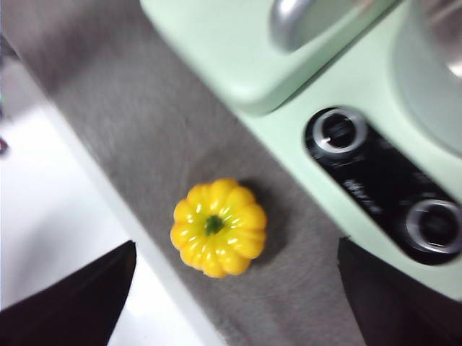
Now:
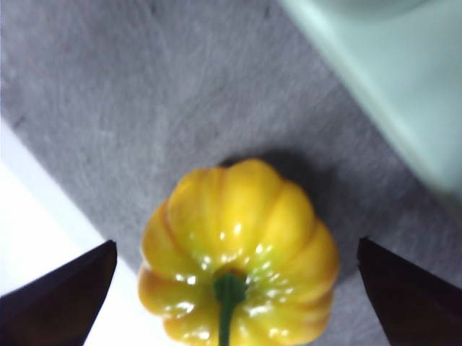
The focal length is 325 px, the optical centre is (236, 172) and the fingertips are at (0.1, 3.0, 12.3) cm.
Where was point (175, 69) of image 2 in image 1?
[194, 146]
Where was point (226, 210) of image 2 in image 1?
[211, 193]
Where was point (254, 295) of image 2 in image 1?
[222, 226]
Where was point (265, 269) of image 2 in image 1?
[227, 214]
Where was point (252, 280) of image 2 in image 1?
[221, 219]
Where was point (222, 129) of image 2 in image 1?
[216, 171]
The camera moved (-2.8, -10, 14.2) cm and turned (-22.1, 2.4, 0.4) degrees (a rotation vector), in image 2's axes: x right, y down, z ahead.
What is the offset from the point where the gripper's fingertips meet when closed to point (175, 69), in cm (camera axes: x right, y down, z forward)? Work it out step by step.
Match in image 1: (194, 146)
Lens distortion: small
Corrected for the turn = (194, 146) rotated by (22.1, -2.4, -0.4) degrees = (174, 8)
Disparity in y = 8 - 69 = -61 px
Pixels from centre = 8 - 172 = -164 px
Depth = (focal length * move down - pixels from centre * move ahead) / disparity = (325 * (-10) - (-164) * 14.2) / (-61) = (-3250 - (-2328.8)) / (-61) = -921.2 / (-61) = 15.1 cm
Right of the camera = (x - centre x) * depth / focal length = (175 - 236) * 15.1 / 325 = -2.8 cm
Down from the camera = (y - centre y) * depth / focal length = (69 - 172) * 15.1 / 325 = -4.8 cm
Offset = (right, down, depth) - fingertips = (-2.8, -4.8, 15.1) - (0.1, 3.0, 12.3) = (-2.9, -7.8, 2.8) cm
Would the fingertips close on that exact spot? no
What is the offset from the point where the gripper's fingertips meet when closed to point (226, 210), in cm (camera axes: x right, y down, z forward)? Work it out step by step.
Match in image 1: (211, 193)
Lens distortion: small
Corrected for the turn = (211, 193) rotated by (22.1, -2.4, -0.4) degrees = (195, 64)
Disparity in y = 64 - 210 = -146 px
Pixels from centre = 64 - 172 = -108 px
Depth = (focal length * move down - pixels from centre * move ahead) / disparity = (325 * (-10) - (-108) * 14.2) / (-146) = (-3250 - (-1533.6)) / (-146) = -1716.4 / (-146) = 11.8 cm
Right of the camera = (x - centre x) * depth / focal length = (226 - 236) * 11.8 / 325 = -0.4 cm
Down from the camera = (y - centre y) * depth / focal length = (210 - 172) * 11.8 / 325 = 1.4 cm
Offset = (right, down, depth) - fingertips = (-0.4, 1.4, 11.8) - (0.1, 3.0, 12.3) = (-0.5, -1.6, -0.5) cm
Would the fingertips close on that exact spot? maybe
